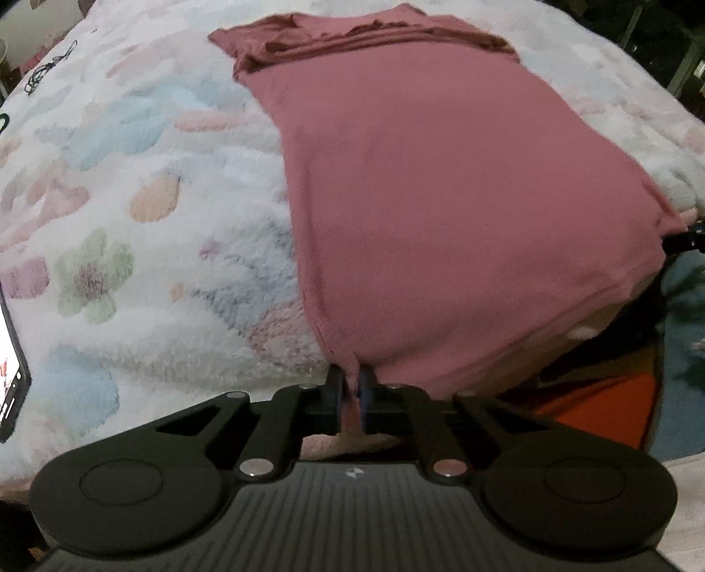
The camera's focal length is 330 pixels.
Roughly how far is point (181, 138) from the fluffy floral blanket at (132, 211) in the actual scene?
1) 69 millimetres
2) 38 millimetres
1) 69 millimetres
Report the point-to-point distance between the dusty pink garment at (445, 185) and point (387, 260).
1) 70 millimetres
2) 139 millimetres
1) 70 millimetres
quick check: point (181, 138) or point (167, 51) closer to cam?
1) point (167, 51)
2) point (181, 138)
2) point (181, 138)
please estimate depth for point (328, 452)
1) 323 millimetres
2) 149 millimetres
2) 149 millimetres
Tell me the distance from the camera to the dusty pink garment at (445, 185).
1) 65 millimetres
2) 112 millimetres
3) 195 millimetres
3) 195 millimetres
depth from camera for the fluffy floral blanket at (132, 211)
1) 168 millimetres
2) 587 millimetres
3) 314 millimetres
1) 168 millimetres
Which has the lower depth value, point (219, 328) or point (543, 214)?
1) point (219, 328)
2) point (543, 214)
1) point (219, 328)
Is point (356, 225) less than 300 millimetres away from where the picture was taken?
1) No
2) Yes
2) Yes
